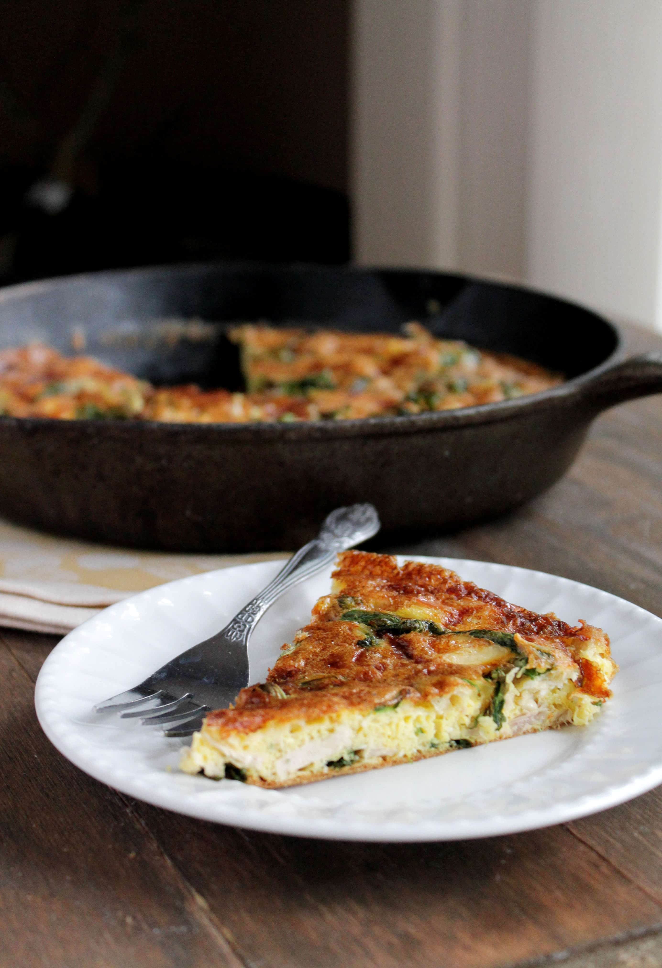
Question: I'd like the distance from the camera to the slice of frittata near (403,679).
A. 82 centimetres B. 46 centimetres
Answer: B

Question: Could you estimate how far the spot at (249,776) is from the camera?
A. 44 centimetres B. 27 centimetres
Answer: A

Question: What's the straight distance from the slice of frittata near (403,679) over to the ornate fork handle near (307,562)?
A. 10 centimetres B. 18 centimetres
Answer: A

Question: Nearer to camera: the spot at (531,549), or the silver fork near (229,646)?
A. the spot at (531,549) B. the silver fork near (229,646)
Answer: B

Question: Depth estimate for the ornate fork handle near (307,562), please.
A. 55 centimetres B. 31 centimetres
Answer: A

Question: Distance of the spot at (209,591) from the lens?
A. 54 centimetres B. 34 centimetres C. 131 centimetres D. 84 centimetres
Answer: A

